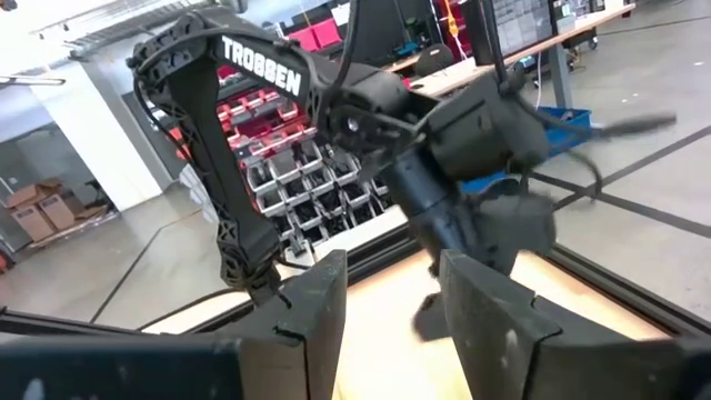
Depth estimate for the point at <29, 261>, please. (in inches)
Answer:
206.3
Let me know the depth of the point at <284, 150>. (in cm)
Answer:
211.4
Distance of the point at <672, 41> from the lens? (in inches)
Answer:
145.1
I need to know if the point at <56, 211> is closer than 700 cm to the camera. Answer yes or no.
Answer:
yes
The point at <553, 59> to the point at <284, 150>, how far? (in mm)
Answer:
2075
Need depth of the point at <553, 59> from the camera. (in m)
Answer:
2.629
